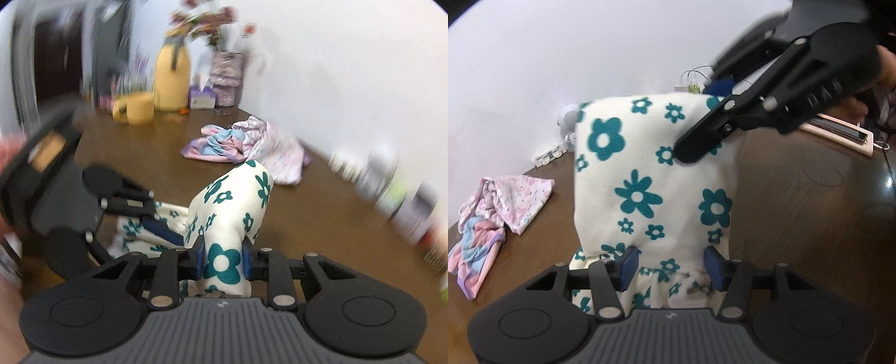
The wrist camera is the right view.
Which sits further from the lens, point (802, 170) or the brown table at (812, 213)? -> point (802, 170)
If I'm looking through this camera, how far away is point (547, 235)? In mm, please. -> 263 mm
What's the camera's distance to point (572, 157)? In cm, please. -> 49.6 cm
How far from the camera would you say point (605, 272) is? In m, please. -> 0.091 m
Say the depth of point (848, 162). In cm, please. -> 28.7 cm
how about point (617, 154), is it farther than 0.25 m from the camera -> no
